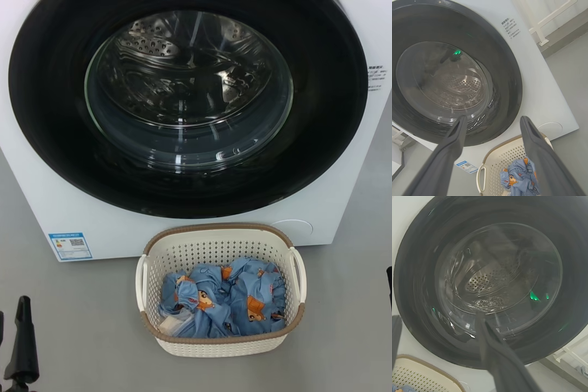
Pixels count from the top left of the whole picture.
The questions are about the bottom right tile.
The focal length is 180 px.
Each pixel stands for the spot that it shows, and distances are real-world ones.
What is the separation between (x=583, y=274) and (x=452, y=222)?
0.310 metres

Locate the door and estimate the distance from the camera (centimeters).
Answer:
(420, 268), 38.6 centimeters

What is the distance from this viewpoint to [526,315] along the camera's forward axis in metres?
0.556

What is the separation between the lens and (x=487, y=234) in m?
0.420

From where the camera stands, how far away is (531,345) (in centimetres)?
54.0

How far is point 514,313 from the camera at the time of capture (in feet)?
1.846

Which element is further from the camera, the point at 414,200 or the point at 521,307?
the point at 521,307

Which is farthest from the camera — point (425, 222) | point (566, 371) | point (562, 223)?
point (566, 371)

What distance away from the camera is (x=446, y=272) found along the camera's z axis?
0.448 metres

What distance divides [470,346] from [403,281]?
0.848 ft

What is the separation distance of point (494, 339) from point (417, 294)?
1.195 ft

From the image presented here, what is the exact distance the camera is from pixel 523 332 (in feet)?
1.775

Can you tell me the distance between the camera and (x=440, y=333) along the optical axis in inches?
18.51

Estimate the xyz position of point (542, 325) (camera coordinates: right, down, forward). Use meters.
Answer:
(0.136, 0.084, 0.530)

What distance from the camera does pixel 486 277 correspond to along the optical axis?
1.665 ft

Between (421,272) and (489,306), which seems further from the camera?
(489,306)

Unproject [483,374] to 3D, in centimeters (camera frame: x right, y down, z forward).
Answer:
(-2.0, 27.5, 62.8)

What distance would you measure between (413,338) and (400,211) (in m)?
0.339
